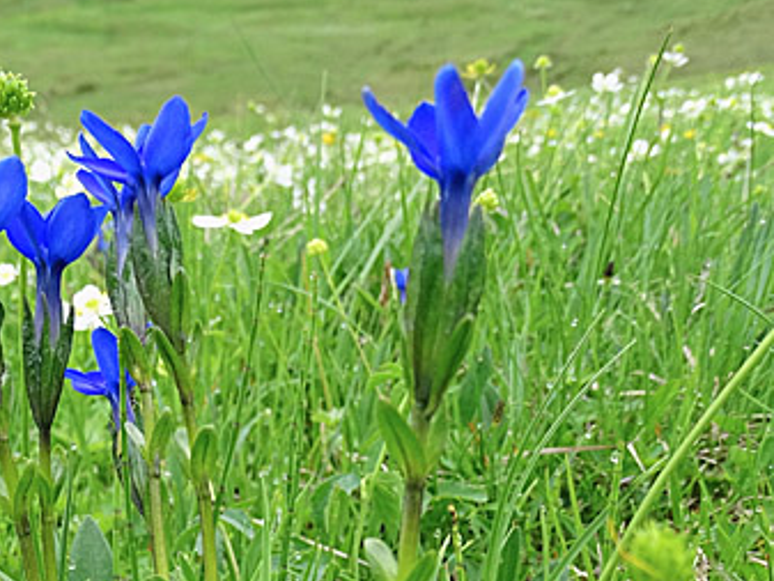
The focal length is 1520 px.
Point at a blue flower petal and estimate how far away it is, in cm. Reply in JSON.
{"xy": [499, 115], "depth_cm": 17.3}
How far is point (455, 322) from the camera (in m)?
0.18
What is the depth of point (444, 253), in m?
0.18
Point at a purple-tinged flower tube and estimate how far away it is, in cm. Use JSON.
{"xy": [455, 143], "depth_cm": 17.4}
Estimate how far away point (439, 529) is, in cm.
31.5
